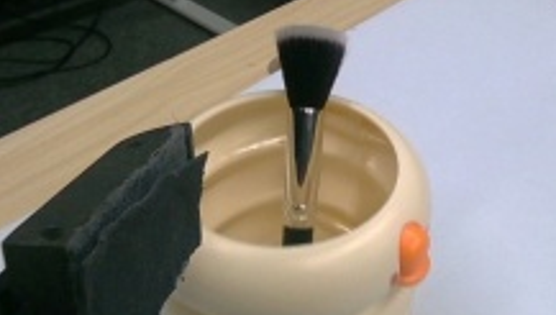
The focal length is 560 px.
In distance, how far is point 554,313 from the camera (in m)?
0.256

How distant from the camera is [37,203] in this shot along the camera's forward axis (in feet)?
1.163

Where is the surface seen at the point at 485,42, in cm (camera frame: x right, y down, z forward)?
(17.5, -9.7, 44.1)

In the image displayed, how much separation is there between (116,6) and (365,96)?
1.711m

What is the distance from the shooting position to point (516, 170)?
330 mm

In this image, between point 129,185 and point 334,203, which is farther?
point 334,203

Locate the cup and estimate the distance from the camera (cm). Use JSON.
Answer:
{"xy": [306, 285], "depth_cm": 17.1}

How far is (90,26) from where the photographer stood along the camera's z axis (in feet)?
5.995

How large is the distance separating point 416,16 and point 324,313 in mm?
359

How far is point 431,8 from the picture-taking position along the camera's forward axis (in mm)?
484

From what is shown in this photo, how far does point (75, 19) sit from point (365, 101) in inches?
66.25

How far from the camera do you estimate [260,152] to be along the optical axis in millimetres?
247

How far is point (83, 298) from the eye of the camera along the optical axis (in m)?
0.069

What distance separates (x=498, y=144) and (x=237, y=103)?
202mm

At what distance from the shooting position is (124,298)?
0.078m

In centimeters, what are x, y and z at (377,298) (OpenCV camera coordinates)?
(3.4, 4.7, 18.6)

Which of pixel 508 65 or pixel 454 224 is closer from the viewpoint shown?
pixel 454 224

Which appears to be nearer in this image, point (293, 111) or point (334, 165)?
point (293, 111)
